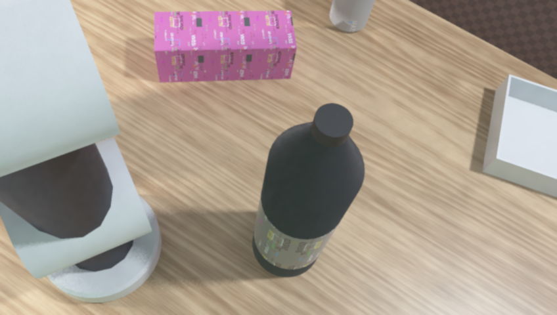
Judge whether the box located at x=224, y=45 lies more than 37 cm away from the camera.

yes

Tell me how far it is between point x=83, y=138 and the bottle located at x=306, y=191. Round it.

21 cm

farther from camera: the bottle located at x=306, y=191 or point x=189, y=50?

point x=189, y=50

